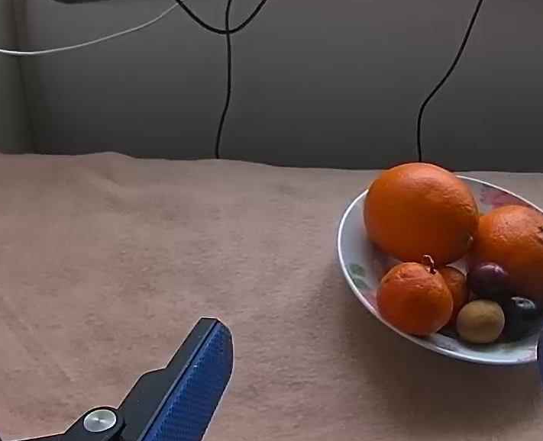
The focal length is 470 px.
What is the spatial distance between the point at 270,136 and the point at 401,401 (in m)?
0.370

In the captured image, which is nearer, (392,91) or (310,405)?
(310,405)

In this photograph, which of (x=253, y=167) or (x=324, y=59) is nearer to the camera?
(x=253, y=167)

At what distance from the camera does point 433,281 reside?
8.89 inches

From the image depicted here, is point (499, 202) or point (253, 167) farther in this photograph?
point (253, 167)

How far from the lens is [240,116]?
20.79 inches

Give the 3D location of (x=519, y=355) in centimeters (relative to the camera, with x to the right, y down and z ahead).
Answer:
(13.2, 7.7, 22.4)

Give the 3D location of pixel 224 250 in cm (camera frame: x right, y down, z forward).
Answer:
(-3.3, 2.1, 32.7)

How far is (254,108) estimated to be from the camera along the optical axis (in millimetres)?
522

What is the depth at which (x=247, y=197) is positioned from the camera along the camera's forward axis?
37.4 cm

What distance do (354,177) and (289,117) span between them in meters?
0.154

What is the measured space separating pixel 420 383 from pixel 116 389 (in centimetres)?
17.2

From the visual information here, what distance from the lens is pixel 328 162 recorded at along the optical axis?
0.563m

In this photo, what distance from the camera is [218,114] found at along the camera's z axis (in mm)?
527

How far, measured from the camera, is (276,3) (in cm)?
45.1

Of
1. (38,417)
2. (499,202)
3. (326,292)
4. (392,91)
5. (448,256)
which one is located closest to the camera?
(38,417)

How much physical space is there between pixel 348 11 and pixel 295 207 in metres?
0.234

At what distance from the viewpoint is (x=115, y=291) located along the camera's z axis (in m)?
0.296

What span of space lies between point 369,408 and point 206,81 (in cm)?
39.0

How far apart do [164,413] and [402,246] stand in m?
0.216

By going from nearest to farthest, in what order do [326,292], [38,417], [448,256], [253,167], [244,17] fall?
[38,417]
[448,256]
[326,292]
[253,167]
[244,17]

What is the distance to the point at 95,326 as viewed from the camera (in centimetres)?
27.4

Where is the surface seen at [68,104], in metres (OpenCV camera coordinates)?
(-0.258, -0.136, 0.532)
